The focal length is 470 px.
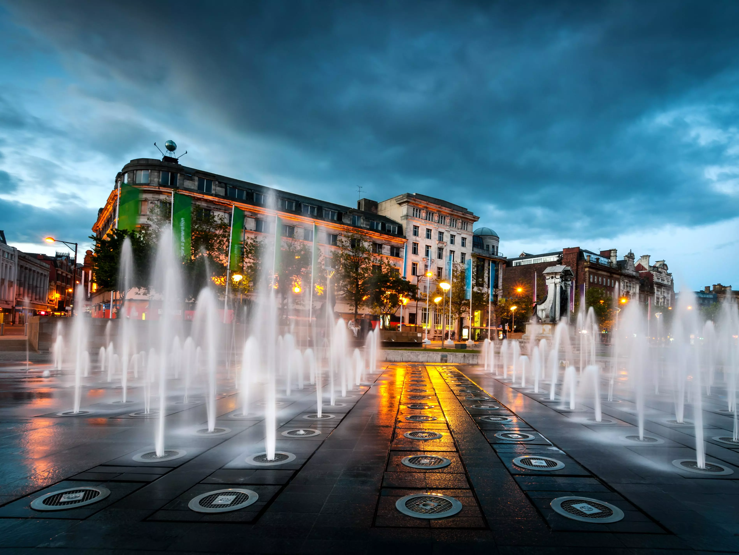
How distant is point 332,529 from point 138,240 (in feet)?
123

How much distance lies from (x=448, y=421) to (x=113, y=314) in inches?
1793

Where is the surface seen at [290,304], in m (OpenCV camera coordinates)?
(-10.11, 3.45, 59.84)

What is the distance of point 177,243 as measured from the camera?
96.9 feet

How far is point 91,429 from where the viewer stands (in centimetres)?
817

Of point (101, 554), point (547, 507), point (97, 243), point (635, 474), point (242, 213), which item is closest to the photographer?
point (101, 554)

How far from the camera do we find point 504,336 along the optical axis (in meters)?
60.3

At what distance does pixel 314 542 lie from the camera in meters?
3.93

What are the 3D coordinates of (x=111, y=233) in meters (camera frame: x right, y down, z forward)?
(-20.41, -3.49, 37.45)

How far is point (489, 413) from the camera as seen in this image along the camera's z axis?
33.9ft

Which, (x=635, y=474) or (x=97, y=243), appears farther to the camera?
(x=97, y=243)

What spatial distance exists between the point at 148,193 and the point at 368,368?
4109cm

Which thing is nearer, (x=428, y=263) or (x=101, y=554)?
(x=101, y=554)

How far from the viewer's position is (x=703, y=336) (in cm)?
6942

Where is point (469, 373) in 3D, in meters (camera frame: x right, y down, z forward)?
(4.52, 4.31, 20.84)

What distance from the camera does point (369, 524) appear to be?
4.30 meters

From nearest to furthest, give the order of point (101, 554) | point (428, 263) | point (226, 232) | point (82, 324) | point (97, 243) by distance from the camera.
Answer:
point (101, 554), point (82, 324), point (97, 243), point (226, 232), point (428, 263)

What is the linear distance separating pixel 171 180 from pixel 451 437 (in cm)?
5272

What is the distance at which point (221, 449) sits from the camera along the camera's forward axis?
22.5 feet

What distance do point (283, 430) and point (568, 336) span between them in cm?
4375

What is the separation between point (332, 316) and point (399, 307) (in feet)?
76.2

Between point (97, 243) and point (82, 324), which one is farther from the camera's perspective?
point (97, 243)

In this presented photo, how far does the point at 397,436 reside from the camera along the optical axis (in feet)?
26.1
